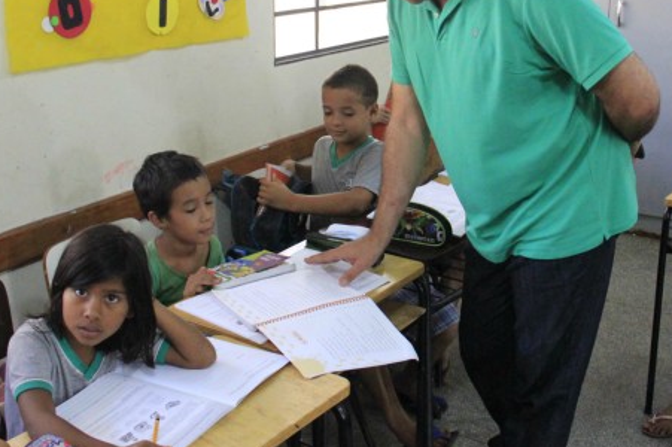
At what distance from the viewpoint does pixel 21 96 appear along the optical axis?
253 cm

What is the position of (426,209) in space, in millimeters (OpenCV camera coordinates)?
(235, -37, 2396)

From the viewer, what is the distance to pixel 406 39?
2089mm

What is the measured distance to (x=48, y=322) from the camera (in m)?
1.78

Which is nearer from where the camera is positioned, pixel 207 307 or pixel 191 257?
pixel 207 307

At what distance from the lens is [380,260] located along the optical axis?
227cm

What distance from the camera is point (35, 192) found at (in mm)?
2618

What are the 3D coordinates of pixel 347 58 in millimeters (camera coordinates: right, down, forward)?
(51, -700, 3941)

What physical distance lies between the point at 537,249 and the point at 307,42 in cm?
199

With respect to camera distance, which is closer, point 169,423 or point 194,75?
point 169,423

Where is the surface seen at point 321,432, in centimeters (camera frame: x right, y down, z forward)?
(-4, 51, 230)

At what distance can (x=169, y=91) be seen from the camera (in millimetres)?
3005

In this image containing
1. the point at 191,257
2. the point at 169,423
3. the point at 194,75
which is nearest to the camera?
the point at 169,423

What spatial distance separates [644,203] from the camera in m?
4.74

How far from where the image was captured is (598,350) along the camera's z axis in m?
3.47

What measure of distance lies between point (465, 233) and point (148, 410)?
106cm

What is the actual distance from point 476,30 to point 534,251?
493 mm

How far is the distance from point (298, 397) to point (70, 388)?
0.43 meters

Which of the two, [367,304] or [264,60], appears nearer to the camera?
[367,304]

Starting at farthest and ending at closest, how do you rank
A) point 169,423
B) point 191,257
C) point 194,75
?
1. point 194,75
2. point 191,257
3. point 169,423

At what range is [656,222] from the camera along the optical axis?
15.5 ft

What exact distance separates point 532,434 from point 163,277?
39.3 inches

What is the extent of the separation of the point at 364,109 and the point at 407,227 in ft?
2.16
